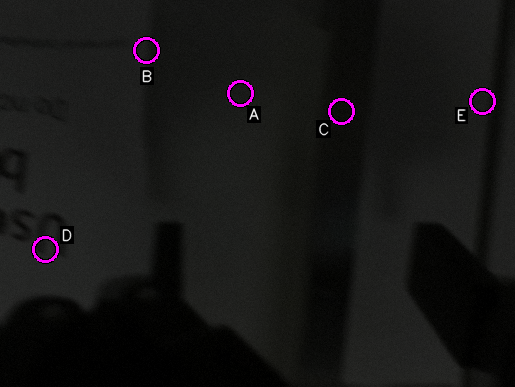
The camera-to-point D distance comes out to 0.185 m.
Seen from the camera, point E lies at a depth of 0.201 m.
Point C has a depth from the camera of 0.174 m.
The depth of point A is 0.193 m.
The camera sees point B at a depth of 0.190 m.
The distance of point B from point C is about 0.067 m.
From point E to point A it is 0.078 m.
